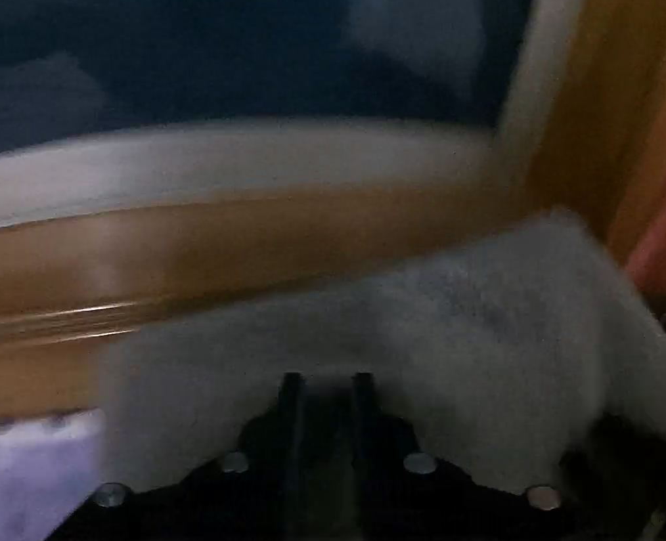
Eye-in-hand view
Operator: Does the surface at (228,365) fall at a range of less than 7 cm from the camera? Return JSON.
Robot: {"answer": false}
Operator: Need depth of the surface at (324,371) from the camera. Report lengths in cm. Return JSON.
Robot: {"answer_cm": 12}
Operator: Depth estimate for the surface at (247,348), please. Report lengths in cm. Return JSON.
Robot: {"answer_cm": 13}
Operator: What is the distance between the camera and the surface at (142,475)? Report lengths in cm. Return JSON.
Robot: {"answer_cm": 10}
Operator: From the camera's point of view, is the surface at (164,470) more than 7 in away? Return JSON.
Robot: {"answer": false}
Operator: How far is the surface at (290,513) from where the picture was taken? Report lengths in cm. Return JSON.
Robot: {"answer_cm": 7}
